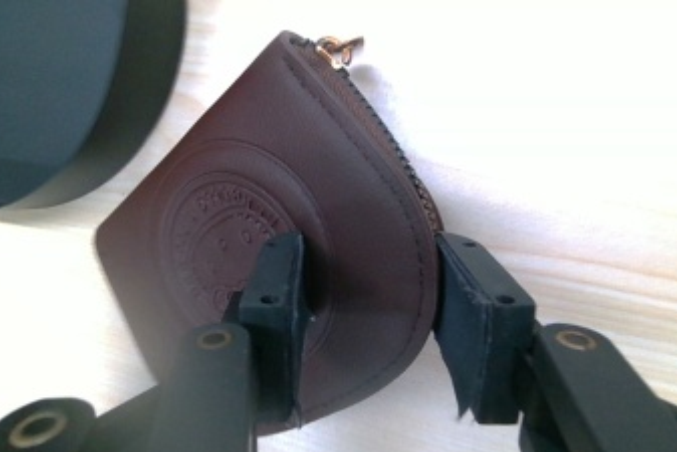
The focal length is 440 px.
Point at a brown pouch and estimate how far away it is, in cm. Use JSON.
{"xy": [290, 163], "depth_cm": 9.5}
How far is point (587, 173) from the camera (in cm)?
13.1
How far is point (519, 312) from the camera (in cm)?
7.1
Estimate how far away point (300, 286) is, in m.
0.085
